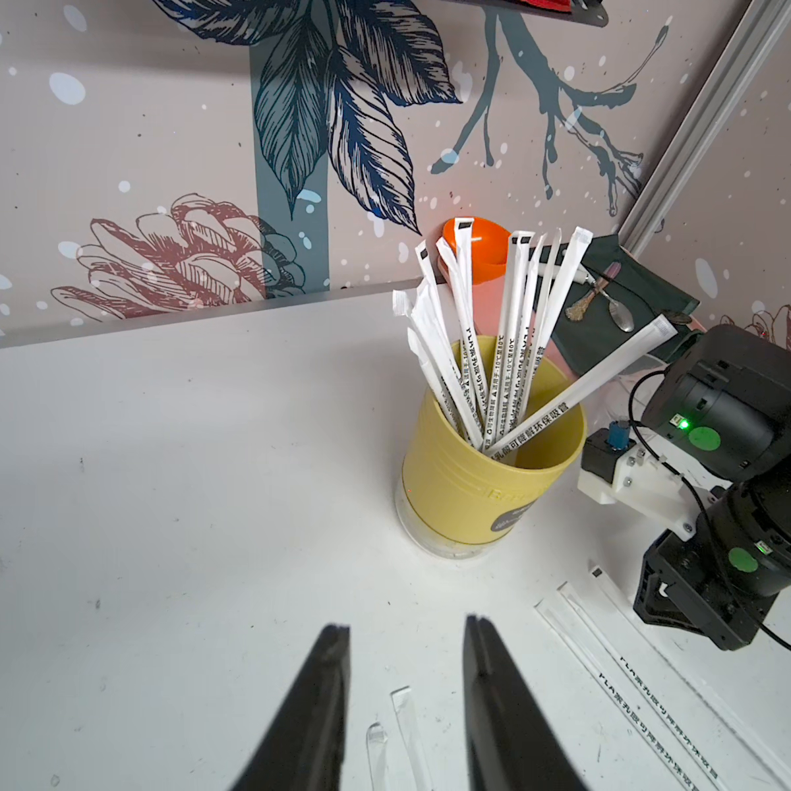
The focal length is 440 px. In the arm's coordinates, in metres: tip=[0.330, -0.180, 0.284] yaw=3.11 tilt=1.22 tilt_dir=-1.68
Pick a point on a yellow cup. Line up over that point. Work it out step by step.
Yellow cup: pixel (467, 496)
Where the gripper would land: (324, 764)
Error right in the picture ≈ 0.075 m
Error up in the picture ≈ 0.129 m
Picture right, in the arm's axes = (cos(yaw), sin(yaw)) = (cos(3.11), sin(3.11)) = (-1.000, 0.032)
Picture up, in the arm's axes = (-sin(yaw), cos(yaw)) = (-0.032, -1.000)
Move = error right × picture right + error up × picture up = 0.075 × (-1.000, 0.032) + 0.129 × (-0.032, -1.000) = (-0.079, -0.127) m
Goal = tip + move = (0.330, -0.180) + (-0.079, -0.127) = (0.251, -0.307) m
Distance to move = √((-0.079)² + (-0.127)²) = 0.150 m
Lined up before moving (within 0.02 m)? 0.150 ≥ 0.02, so no
